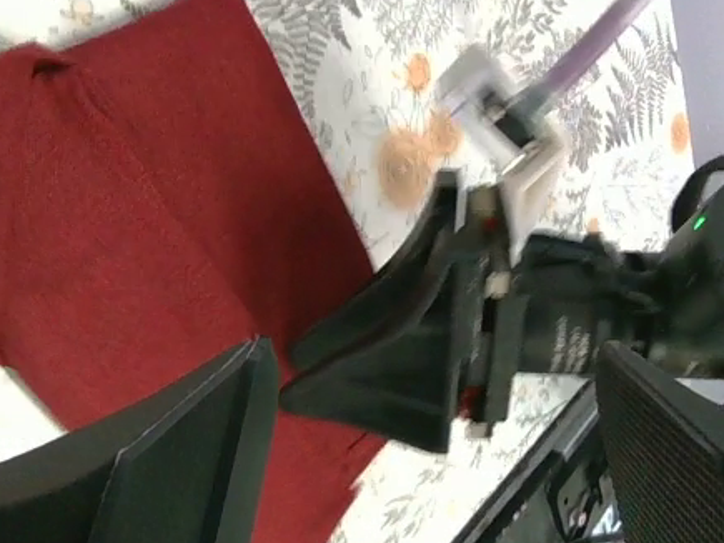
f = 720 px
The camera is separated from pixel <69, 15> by 28.1 cm.
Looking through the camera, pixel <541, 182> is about 25.5 cm away.
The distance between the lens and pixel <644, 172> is 59.9 cm.
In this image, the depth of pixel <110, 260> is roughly 29.0 cm.
